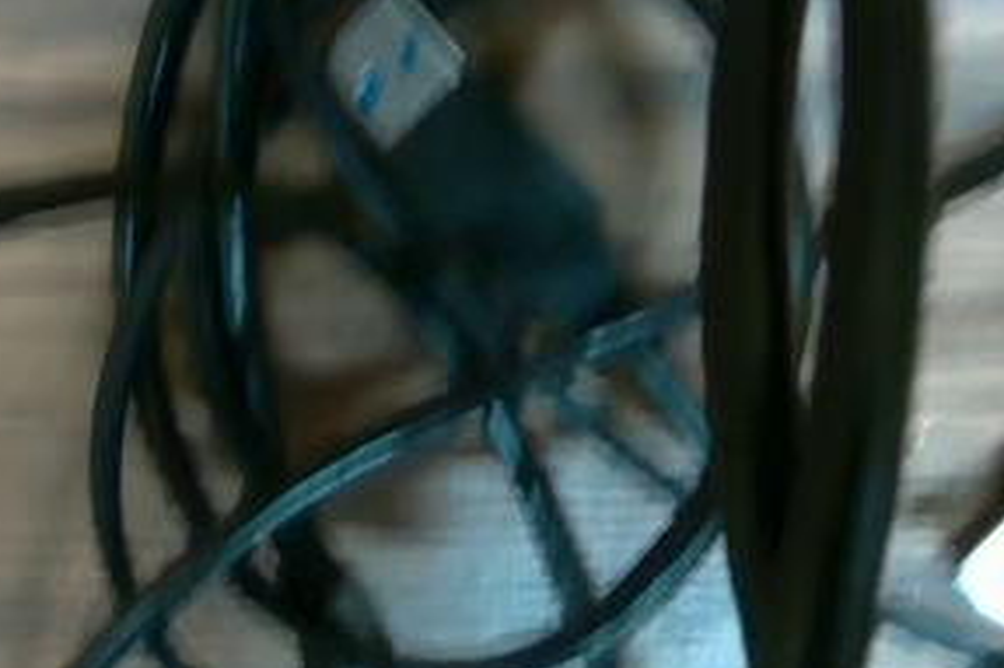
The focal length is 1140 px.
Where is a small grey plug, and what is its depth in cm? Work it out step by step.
Location: (397, 57)
Edges: (350, 18), (430, 106)
Size in pixels = √((430 − 350)² + (106 − 18)²) = 119 px
Actual size ≈ 1.3 cm
Distance from the camera = focal length × actual size / size in pixels = 1140 × 1.3 / 119 = 12.5 cm
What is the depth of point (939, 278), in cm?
13.8
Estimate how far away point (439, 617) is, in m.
0.163
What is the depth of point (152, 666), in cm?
16.9
